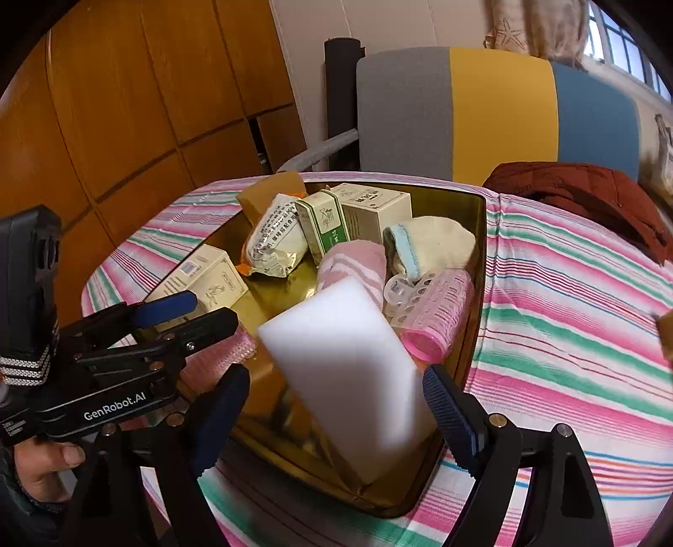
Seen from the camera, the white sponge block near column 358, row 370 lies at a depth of 11.9 centimeters.
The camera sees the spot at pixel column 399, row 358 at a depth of 12.3 centimeters.
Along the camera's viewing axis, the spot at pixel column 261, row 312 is 24.0 centimeters out.
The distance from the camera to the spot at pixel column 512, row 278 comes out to 20.4 centimeters.
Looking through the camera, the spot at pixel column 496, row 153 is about 63.1 centimeters away.
